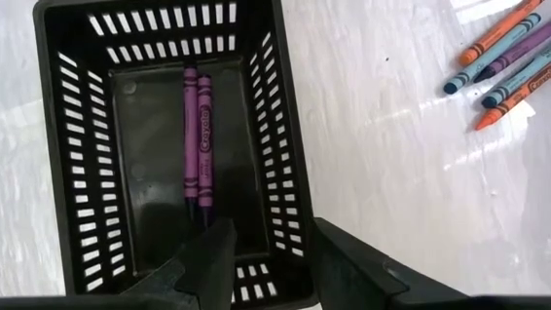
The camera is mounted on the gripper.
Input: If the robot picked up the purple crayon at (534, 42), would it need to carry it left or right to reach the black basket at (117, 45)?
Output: left
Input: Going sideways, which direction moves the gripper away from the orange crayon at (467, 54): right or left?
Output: left
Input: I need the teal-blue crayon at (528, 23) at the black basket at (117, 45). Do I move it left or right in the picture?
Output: left
